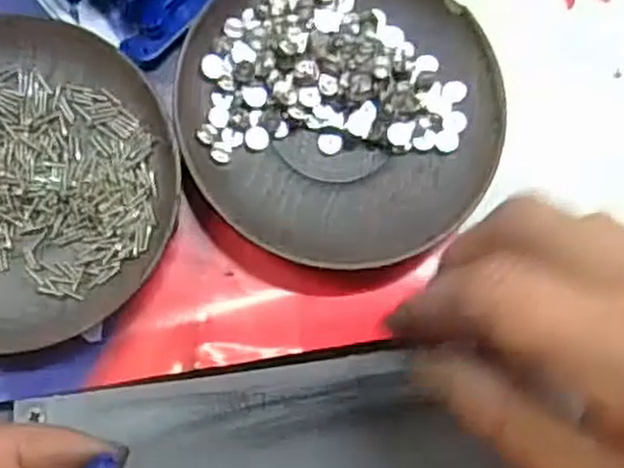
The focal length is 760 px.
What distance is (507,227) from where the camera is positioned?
0.671 ft

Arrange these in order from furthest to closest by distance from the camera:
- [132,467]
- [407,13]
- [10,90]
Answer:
[407,13] > [10,90] > [132,467]

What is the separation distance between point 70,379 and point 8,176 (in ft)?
0.244

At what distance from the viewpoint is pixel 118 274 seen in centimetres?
25.3

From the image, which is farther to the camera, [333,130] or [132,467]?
[333,130]

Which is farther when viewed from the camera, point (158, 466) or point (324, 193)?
point (324, 193)

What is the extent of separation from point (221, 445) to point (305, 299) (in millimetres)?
59

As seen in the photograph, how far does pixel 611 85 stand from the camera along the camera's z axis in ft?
1.033

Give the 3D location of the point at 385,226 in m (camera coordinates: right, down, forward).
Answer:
(0.025, -0.002, 0.276)

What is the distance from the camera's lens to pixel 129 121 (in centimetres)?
26.7

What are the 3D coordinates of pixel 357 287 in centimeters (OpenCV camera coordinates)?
(1.5, 1.9, 27.1)

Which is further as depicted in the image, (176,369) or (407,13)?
(407,13)

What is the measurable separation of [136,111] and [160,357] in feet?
0.286

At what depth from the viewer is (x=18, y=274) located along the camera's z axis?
0.821 feet

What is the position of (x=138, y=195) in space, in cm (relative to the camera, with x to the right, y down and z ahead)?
(-6.0, -1.3, 25.9)

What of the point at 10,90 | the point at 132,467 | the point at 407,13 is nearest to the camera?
the point at 132,467

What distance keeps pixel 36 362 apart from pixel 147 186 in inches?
2.84

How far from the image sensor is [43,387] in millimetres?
243

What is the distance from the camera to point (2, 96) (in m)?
0.264

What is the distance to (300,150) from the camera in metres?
0.281

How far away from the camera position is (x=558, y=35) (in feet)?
1.034

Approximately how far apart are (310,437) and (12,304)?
11.1cm

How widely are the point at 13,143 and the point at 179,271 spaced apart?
2.91 inches
